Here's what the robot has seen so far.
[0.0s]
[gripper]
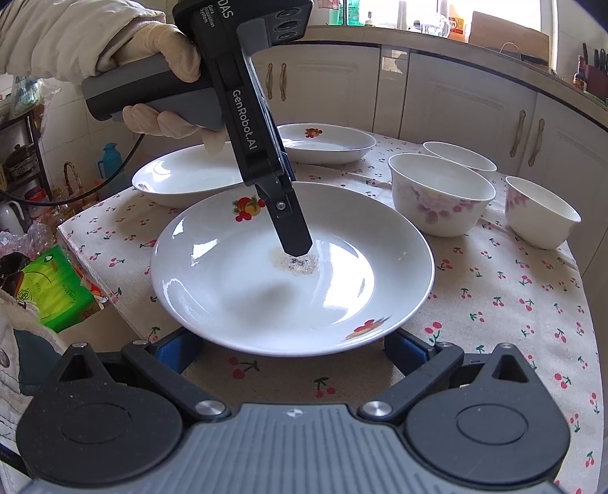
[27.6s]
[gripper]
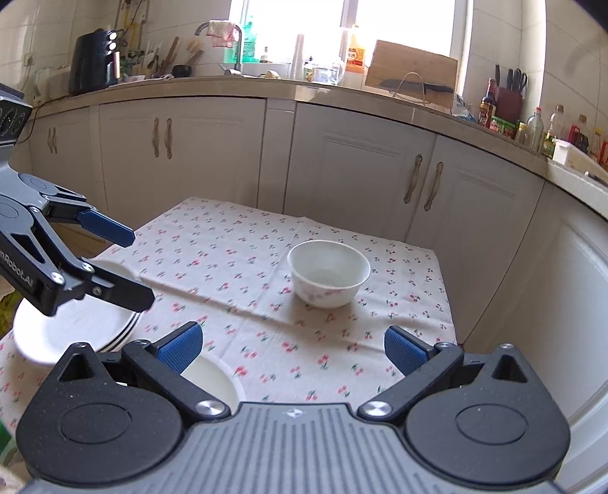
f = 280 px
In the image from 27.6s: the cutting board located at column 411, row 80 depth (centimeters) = 86
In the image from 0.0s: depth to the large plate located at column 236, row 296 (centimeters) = 16
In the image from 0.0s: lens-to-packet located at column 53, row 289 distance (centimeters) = 46
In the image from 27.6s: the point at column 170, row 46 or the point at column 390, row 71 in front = point at column 390, row 71
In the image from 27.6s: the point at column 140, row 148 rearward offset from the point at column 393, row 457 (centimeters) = 84
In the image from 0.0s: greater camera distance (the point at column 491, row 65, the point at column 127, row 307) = point at column 491, row 65
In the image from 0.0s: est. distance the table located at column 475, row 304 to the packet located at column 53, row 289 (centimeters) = 73
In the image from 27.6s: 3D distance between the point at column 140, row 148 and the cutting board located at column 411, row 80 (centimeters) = 106
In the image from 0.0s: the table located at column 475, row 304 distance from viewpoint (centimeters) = 18
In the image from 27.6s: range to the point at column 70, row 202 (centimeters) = 16
